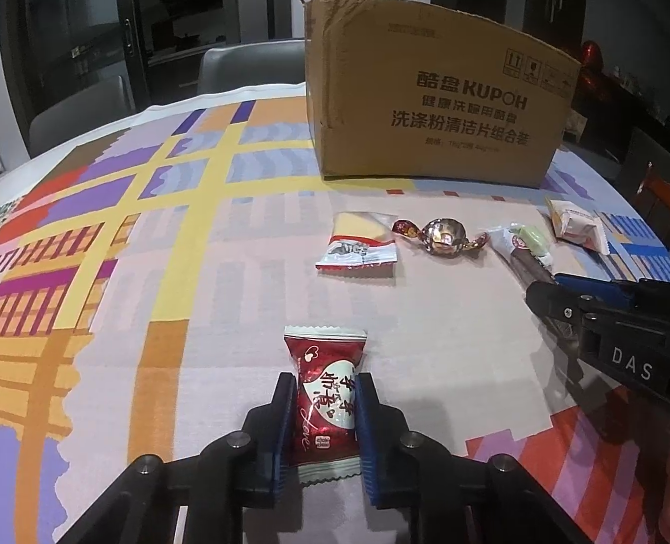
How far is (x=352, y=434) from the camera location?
98 mm

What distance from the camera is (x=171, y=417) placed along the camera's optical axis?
0.359 ft

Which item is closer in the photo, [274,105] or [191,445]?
[191,445]

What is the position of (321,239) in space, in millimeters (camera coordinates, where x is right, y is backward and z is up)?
(-8, -192, 20)

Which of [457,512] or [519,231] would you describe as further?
[519,231]

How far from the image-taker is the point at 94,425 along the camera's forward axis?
0.100 metres

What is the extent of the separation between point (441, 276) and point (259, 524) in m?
0.156

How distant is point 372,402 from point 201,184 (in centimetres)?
23.1

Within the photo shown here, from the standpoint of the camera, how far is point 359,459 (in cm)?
9.7

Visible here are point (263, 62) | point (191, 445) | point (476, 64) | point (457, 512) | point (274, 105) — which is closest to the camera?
point (457, 512)

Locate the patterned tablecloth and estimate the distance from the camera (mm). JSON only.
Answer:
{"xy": [128, 275], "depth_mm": 169}

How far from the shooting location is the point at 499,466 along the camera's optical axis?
0.061 meters

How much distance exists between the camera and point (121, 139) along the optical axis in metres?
0.388

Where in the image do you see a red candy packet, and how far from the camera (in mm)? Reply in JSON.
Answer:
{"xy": [326, 395], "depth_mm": 104}

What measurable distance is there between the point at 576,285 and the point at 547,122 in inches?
6.58

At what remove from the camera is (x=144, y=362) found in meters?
0.127

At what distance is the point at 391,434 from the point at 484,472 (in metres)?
0.030

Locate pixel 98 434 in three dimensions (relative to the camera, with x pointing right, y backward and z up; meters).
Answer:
(-0.112, -0.097, -0.073)

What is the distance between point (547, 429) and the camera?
107 millimetres
